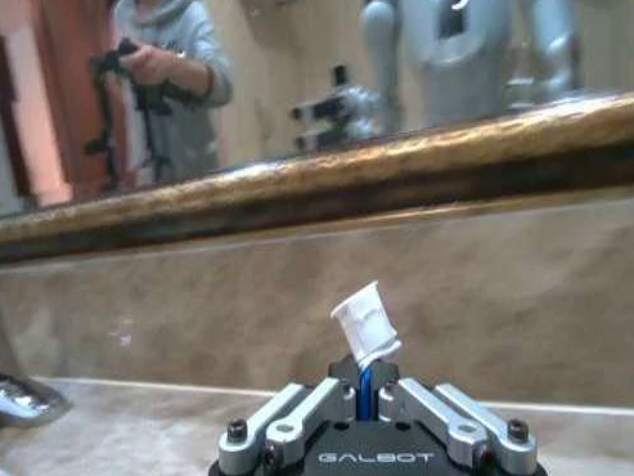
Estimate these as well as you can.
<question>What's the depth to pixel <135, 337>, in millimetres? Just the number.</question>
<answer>521</answer>
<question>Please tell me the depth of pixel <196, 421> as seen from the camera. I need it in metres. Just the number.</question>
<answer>0.433</answer>
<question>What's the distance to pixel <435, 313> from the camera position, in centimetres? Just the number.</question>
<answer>35.7</answer>
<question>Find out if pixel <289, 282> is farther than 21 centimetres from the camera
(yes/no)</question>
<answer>yes</answer>
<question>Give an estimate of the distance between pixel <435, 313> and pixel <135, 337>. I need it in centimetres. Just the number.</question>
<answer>36.4</answer>
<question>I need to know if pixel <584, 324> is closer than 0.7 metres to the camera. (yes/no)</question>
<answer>yes</answer>
